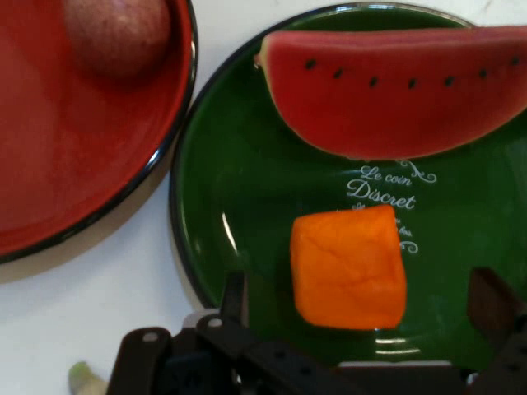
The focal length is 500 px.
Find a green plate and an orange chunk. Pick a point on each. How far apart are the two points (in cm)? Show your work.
Green plate: pixel (245, 176), depth ≈ 29.0 cm
Orange chunk: pixel (347, 259), depth ≈ 21.8 cm
Gap across the image ≈ 6.1 cm
Depth gap = 29.0 - 21.8 = 7.2 cm
Total distance = √(gap across the image² + depth gap²) = √(6.1² + 7.2²) = 9.4 cm
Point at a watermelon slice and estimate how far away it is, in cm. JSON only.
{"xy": [414, 92], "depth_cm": 24.9}
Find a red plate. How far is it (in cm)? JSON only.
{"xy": [83, 136], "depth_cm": 30.6}
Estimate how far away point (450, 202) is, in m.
0.29
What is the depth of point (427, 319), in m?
0.27
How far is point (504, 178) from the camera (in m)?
0.29
